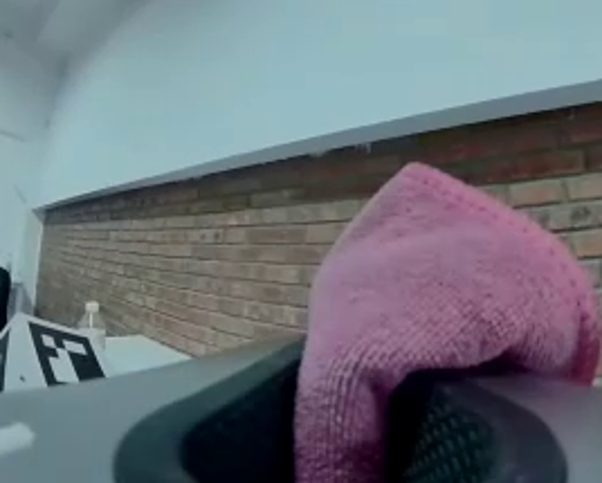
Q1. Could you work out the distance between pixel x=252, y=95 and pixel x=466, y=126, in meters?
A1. 0.646 meters

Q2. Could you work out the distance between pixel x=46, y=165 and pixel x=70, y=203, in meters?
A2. 1.058 meters

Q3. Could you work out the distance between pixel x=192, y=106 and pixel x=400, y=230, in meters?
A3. 1.307 meters

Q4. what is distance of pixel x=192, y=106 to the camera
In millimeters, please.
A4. 1217 millimeters

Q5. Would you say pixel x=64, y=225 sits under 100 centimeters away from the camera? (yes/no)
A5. no

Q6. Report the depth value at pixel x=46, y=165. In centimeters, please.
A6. 299.2 centimeters

